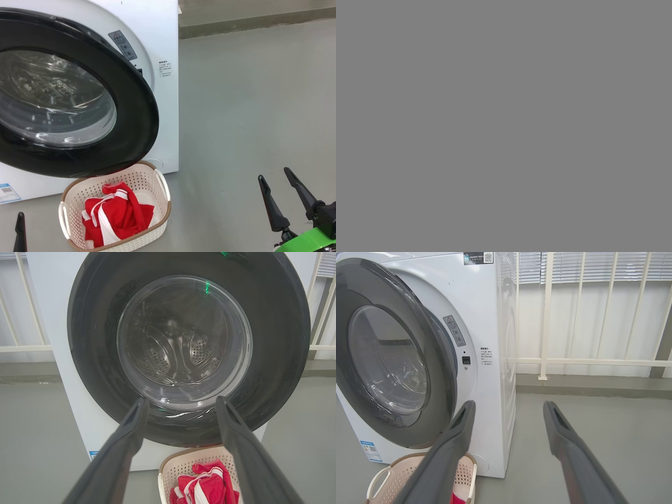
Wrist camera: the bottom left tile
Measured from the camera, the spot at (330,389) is 115 centimetres away.
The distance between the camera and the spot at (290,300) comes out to 32 centimetres.
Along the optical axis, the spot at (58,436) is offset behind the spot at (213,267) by 40 centimetres.
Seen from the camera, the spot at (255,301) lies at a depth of 36 centimetres.
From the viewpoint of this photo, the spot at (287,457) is 65 centimetres away.
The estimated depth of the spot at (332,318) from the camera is 114 centimetres.
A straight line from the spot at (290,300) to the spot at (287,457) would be 65 centimetres long.
